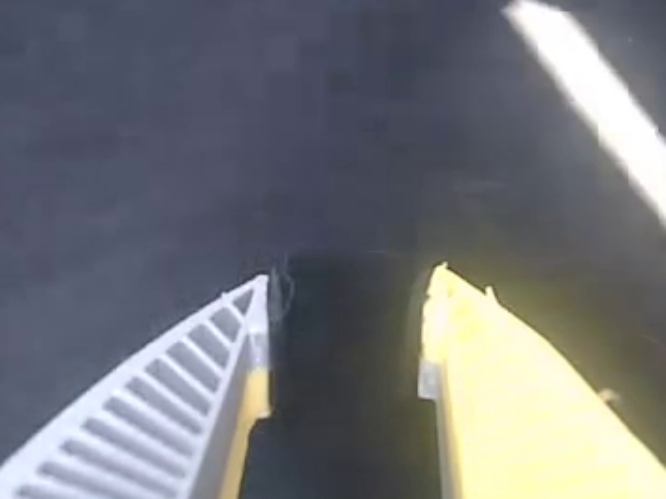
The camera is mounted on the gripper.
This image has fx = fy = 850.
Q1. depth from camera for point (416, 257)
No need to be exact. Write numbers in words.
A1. thirteen centimetres

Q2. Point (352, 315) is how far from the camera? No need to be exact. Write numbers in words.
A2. thirteen centimetres

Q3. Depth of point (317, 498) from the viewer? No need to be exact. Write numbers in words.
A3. thirteen centimetres

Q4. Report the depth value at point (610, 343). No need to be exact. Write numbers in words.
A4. thirteen centimetres

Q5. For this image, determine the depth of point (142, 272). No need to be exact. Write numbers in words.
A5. thirteen centimetres

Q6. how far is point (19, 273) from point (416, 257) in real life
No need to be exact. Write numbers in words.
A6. six centimetres

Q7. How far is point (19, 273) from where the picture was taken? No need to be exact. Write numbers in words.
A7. thirteen centimetres

